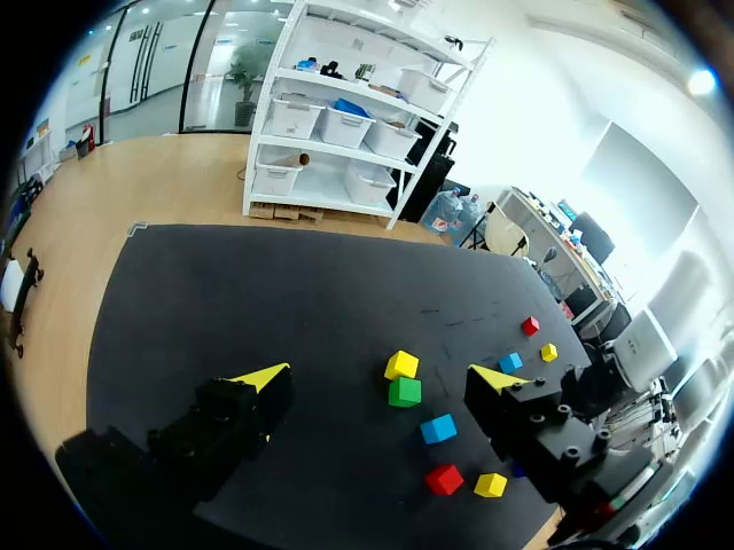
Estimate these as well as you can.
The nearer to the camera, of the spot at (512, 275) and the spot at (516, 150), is the spot at (512, 275).
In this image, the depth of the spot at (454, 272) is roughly 0.534m.
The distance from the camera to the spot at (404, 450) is 0.238m.
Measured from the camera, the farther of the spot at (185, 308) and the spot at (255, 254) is the spot at (255, 254).
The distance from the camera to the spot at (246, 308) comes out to 0.279m.
